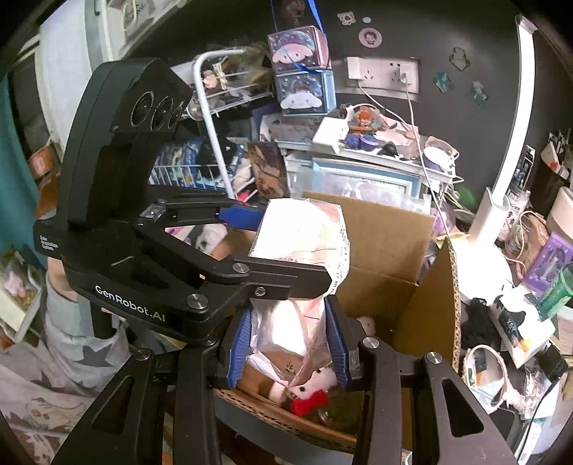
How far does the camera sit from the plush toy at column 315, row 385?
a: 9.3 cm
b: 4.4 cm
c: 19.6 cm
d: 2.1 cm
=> c
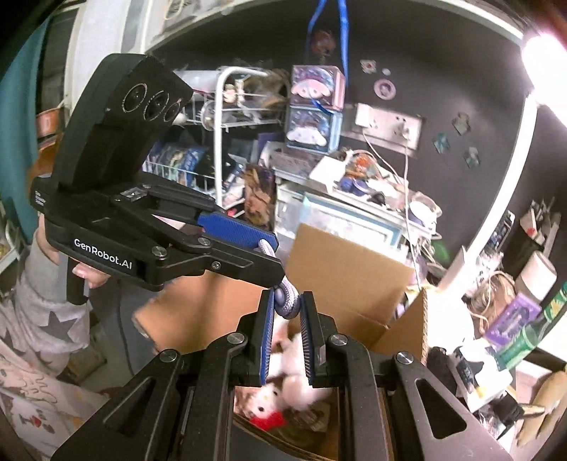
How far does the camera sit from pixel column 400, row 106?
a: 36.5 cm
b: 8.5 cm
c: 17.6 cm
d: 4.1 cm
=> a
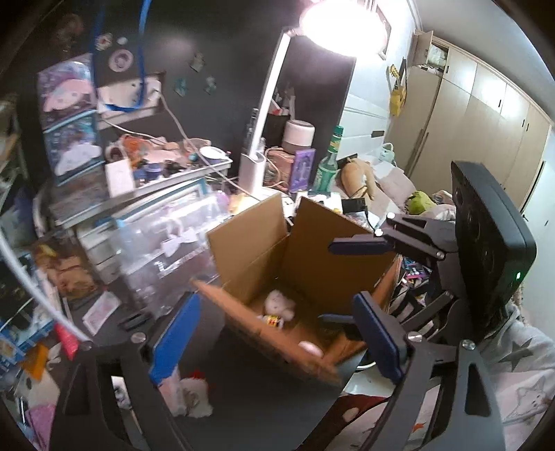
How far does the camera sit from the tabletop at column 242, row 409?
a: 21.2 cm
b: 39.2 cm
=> a
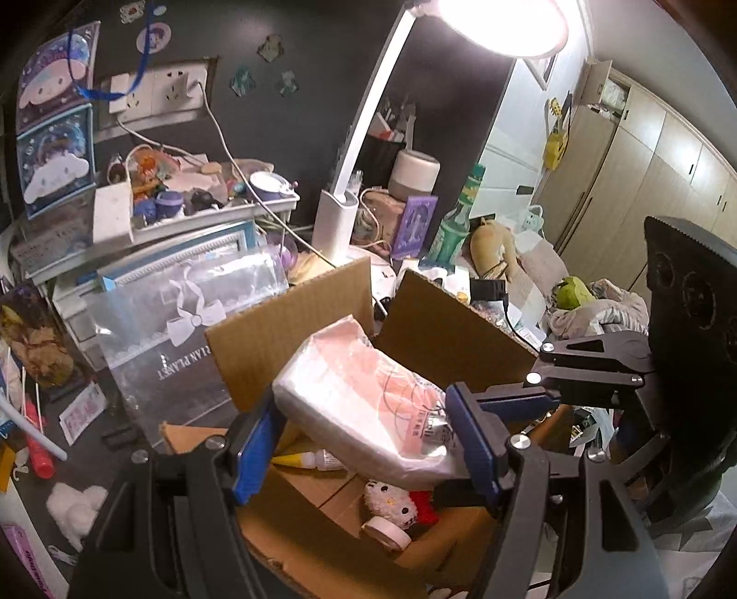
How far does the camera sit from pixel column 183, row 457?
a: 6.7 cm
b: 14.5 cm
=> a
